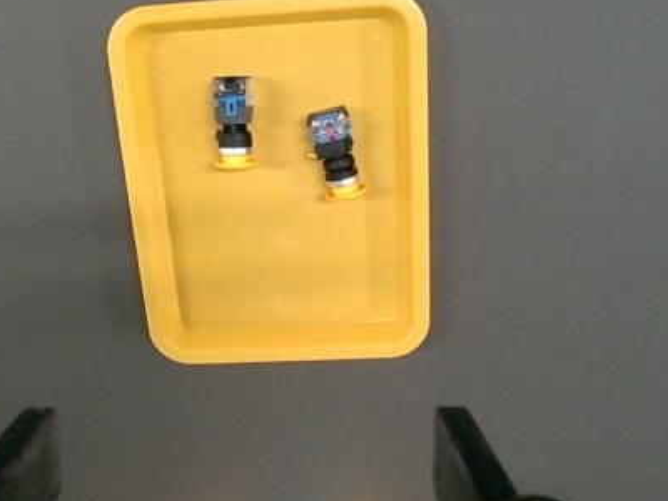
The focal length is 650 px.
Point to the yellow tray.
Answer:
(288, 286)

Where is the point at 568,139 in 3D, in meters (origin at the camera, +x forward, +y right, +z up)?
(0.585, 0.206, 0.099)

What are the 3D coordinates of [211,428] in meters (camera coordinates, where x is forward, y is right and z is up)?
(0.688, -0.131, -0.187)

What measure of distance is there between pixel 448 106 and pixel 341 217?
0.139m

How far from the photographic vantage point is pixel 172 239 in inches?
23.96

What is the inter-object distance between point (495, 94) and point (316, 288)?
24.1cm

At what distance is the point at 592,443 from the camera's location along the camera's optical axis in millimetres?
699

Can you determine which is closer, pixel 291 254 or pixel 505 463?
pixel 291 254

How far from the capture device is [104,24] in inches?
21.21

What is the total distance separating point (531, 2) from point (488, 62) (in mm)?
59

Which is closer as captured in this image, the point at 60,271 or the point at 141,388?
the point at 60,271

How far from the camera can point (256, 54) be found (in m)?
0.550

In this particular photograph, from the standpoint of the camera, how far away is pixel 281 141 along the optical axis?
57.8 centimetres

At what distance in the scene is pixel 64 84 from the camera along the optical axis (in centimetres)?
55.6

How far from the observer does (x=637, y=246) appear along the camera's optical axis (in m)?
0.622

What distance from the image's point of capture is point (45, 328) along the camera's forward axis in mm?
643

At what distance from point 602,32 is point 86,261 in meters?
0.512

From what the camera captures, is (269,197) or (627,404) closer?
(269,197)
